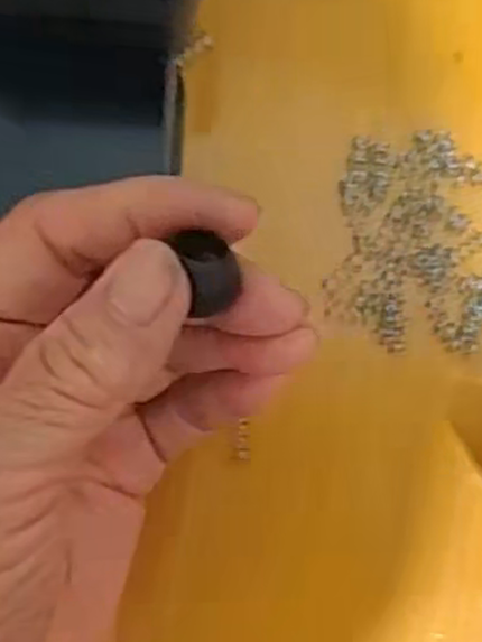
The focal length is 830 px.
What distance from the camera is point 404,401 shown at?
29.2 cm

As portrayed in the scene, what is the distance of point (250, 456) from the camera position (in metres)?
0.287

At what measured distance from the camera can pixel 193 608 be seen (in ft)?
0.921

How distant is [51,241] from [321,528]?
0.495 ft

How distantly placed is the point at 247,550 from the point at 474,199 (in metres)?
0.152

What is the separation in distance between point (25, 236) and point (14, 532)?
0.064 meters

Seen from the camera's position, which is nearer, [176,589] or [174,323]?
[174,323]

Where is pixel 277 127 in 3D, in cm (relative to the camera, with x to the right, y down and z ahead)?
(1.4, -6.9, 30.9)

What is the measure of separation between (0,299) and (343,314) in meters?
0.140

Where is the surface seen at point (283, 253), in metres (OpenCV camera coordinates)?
(0.016, -0.023, 0.300)

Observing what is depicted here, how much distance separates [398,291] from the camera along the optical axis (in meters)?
0.298

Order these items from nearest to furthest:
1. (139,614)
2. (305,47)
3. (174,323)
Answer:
(174,323), (139,614), (305,47)

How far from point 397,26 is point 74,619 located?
0.773 feet

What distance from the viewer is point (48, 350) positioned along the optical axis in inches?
6.67

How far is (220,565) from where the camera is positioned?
0.929 ft

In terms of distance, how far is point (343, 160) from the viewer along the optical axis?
1.003 ft

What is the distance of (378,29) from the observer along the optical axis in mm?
315

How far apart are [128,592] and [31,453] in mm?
136

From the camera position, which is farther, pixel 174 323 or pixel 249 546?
pixel 249 546

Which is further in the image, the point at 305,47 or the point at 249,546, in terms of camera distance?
the point at 305,47

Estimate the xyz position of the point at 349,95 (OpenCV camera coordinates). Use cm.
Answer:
(4.0, -8.1, 31.1)

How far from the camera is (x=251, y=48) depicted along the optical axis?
31.4cm

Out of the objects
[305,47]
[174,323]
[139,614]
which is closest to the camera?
[174,323]
